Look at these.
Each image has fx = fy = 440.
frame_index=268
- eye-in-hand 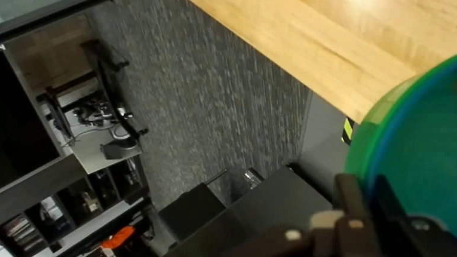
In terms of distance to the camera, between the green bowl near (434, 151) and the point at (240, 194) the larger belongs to the point at (240, 194).
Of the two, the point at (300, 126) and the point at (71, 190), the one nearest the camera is the point at (300, 126).
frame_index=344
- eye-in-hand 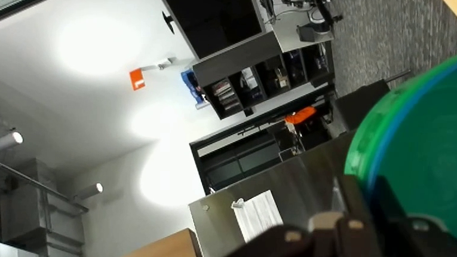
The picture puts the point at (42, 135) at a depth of 5.25 m.
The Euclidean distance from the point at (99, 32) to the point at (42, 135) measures 1.64 m.
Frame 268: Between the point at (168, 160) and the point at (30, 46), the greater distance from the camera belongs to the point at (168, 160).
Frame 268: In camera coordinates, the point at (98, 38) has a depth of 3.87 m.
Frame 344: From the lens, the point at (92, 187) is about 5.78 m away.
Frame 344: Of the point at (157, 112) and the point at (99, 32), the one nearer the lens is the point at (99, 32).
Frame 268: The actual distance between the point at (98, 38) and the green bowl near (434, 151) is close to 3.92 m.
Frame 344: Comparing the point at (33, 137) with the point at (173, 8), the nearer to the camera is the point at (173, 8).
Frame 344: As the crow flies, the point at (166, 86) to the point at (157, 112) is 0.45 m.
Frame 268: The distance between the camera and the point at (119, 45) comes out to 3.55 m.
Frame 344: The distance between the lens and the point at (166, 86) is 4.97 m.
